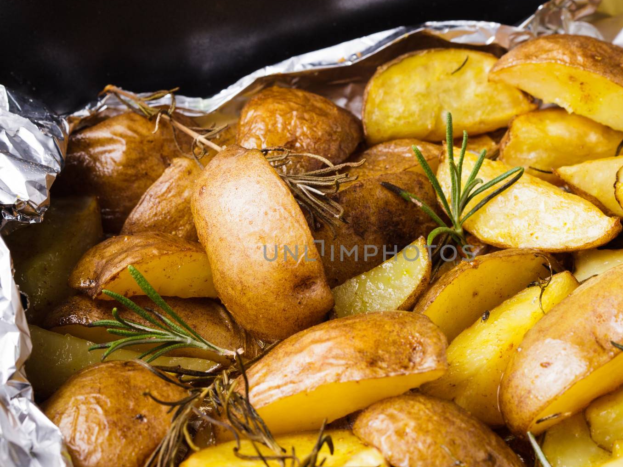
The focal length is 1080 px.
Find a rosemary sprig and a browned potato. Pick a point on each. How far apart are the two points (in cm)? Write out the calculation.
Rosemary sprig: pixel (457, 189), depth: about 35.0 cm
Browned potato: pixel (259, 245), depth: about 32.3 cm
Gap in the image plane: about 6.4 cm
Depth gap = 35.0 - 32.3 = 2.7 cm
Straight-line distance = sqrt(gap in the image plane^2 + depth gap^2) = sqrt(6.4^2 + 2.7^2) = 6.9 cm
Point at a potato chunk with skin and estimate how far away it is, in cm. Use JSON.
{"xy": [345, 368], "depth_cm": 29.4}
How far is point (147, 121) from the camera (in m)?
0.390
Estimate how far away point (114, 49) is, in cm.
40.8
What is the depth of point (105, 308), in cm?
34.3
